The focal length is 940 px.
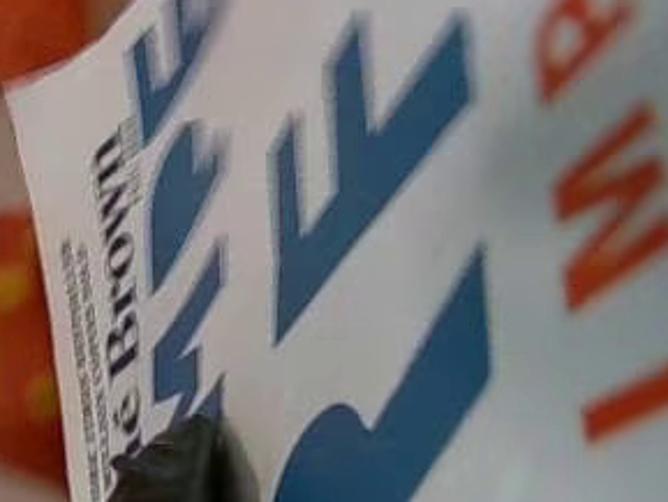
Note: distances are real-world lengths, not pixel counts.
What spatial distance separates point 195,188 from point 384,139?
4.4cm

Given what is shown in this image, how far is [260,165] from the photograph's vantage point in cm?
10.3

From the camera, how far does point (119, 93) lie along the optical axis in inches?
5.99

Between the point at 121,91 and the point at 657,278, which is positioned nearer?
the point at 657,278

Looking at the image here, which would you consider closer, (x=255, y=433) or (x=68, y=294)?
(x=255, y=433)

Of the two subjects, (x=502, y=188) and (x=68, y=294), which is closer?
(x=502, y=188)

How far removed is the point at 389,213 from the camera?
0.078 meters

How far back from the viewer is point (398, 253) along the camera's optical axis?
2.98 inches

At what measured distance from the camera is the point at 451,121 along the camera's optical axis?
0.243 feet

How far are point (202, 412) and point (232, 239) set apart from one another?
2.0 centimetres

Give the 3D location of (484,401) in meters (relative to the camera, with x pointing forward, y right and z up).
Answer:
(0.064, 0.010, -0.010)

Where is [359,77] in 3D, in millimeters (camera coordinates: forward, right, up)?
(87, 2, 15)

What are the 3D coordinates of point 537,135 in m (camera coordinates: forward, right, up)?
(0.067, 0.013, 0.008)

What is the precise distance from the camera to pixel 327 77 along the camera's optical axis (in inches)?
3.63

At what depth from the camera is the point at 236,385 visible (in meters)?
0.099

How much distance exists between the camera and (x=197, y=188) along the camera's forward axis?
0.119 m

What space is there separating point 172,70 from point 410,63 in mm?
62

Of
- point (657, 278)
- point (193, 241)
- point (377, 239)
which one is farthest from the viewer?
point (193, 241)

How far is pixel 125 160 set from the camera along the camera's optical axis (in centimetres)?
14.5

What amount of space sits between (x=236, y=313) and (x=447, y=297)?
38 millimetres

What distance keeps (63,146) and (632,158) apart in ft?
0.443

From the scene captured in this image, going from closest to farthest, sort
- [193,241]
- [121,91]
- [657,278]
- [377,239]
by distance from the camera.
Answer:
[657,278], [377,239], [193,241], [121,91]
